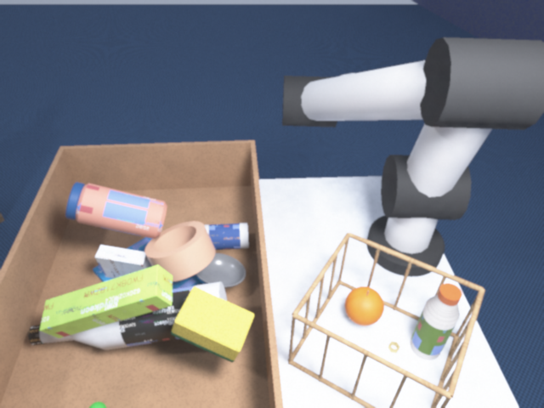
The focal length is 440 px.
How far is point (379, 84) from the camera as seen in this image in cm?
68.0

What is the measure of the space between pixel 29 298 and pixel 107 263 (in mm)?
136

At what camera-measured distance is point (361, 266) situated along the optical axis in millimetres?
831

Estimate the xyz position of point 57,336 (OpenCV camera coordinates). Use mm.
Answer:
(-315, 194, 642)

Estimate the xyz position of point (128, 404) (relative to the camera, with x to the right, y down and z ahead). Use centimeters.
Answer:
(-20.5, 28.6, 62.5)

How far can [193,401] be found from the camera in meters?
0.630

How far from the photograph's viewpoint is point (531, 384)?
1616 millimetres

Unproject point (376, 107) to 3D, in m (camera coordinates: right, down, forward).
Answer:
(0.167, -0.155, 0.702)

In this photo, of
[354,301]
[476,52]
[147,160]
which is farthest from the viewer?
[147,160]

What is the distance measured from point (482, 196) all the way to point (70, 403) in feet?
7.662

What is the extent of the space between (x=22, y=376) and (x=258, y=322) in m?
0.364

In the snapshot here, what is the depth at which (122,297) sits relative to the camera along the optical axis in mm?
595

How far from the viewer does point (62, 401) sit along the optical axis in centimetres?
62.6

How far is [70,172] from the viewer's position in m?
0.927

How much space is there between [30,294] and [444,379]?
2.195 feet

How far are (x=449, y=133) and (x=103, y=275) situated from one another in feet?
2.026

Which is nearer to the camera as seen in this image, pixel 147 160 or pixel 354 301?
pixel 354 301

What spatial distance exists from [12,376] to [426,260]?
0.702 metres

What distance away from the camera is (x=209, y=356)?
2.241 ft

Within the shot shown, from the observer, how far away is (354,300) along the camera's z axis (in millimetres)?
709

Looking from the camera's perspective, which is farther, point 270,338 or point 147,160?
point 147,160

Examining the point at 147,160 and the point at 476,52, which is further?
the point at 147,160

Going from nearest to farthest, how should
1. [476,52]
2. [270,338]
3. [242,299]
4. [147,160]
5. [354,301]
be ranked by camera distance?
[476,52]
[270,338]
[354,301]
[242,299]
[147,160]
